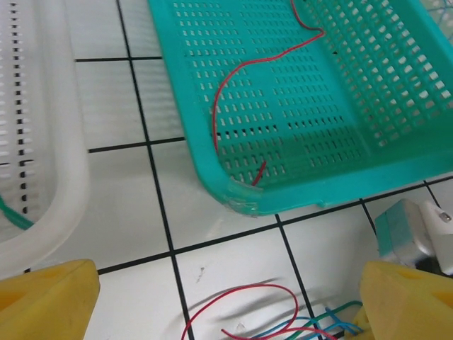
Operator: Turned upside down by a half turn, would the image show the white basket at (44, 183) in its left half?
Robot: no
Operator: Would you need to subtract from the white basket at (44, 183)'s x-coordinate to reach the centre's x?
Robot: no
